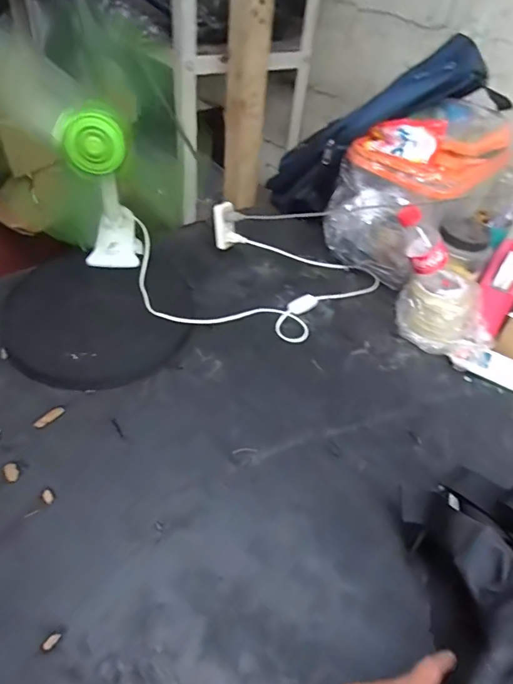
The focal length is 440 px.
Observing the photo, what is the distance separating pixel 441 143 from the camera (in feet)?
2.416

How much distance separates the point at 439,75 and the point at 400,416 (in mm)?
571

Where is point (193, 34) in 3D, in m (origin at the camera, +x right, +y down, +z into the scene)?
(-0.148, -0.725, 1.039)

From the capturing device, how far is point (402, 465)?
21.87 inches

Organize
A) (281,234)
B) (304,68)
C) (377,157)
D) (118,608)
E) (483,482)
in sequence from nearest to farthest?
1. (118,608)
2. (483,482)
3. (377,157)
4. (281,234)
5. (304,68)

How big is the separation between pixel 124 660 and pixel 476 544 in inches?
13.01

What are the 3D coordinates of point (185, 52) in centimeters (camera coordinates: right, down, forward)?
(-17.0, -69.3, 105.3)

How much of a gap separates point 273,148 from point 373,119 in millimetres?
965

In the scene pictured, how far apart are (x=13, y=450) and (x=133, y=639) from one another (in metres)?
0.262

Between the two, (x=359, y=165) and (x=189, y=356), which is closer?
(x=189, y=356)

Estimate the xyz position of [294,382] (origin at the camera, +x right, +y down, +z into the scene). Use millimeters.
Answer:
(56, 60, 655)

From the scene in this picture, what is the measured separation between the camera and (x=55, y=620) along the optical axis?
1.347 feet

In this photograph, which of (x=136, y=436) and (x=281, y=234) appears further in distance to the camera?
(x=281, y=234)

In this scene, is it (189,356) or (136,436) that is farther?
(189,356)

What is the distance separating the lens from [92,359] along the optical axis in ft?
2.032

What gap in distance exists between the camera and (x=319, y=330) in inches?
29.08

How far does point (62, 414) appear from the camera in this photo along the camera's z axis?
1.872 feet

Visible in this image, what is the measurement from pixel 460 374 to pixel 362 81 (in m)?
0.938

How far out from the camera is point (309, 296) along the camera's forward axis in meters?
0.792

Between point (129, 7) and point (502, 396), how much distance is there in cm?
127.2

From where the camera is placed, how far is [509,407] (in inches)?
25.29

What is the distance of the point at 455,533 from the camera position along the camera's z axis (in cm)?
40.8

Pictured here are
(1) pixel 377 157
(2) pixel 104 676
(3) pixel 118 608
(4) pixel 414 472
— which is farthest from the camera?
(1) pixel 377 157
